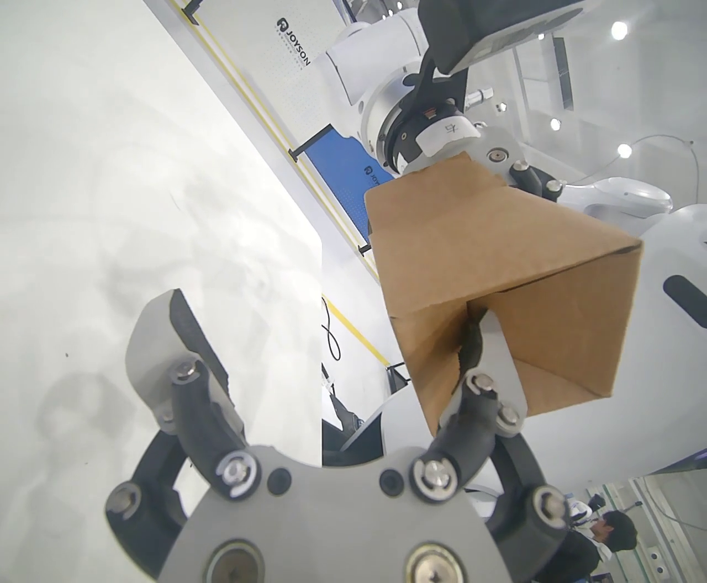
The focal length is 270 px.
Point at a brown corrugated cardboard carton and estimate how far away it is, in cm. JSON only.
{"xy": [460, 242], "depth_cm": 10.2}
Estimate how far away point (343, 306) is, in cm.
229.9
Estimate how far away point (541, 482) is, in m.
0.066
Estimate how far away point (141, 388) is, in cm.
7.7
